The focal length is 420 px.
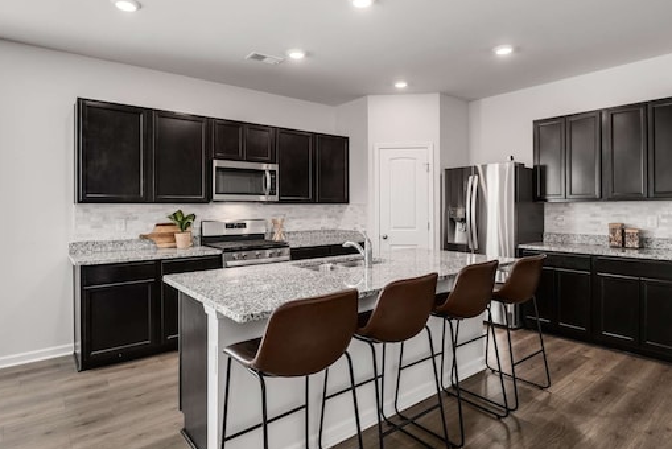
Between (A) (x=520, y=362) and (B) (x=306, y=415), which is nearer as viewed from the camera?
(B) (x=306, y=415)

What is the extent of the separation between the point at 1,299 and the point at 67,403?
52.8 inches

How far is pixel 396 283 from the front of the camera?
6.49 feet

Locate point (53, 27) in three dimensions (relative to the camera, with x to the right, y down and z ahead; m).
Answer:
(-2.16, -1.51, 3.20)

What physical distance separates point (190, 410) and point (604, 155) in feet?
13.4

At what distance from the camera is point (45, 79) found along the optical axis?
3692 millimetres

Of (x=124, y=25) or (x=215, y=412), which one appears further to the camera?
(x=124, y=25)

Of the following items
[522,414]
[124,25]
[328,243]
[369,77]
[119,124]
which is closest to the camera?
[522,414]

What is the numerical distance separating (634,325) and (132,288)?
426 centimetres

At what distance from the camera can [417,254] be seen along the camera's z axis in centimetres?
356

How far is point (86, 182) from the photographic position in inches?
143

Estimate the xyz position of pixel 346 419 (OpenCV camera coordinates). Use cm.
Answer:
(6, 111, 244)

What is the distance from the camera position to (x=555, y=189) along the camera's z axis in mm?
4401

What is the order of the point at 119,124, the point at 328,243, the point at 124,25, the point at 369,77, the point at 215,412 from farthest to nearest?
1. the point at 328,243
2. the point at 369,77
3. the point at 119,124
4. the point at 124,25
5. the point at 215,412

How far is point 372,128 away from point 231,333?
374 cm

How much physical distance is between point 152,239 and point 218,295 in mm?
2510

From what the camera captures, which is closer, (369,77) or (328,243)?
(369,77)

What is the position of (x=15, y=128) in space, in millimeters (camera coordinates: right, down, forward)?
(-2708, -814, 3576)

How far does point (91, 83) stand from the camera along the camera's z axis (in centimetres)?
391

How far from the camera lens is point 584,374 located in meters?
3.27

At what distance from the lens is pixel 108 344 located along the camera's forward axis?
351cm

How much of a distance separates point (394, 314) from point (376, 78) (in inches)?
125

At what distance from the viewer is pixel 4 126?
3.53 metres
